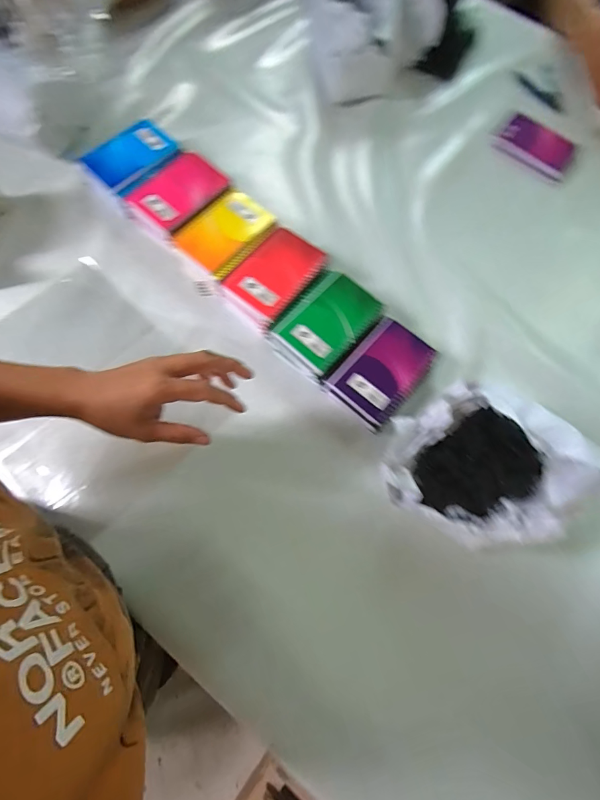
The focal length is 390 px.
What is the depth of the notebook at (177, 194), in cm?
57.2
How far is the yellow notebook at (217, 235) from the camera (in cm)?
55.9
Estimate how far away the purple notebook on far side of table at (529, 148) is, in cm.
68.0
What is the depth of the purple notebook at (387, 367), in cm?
50.8
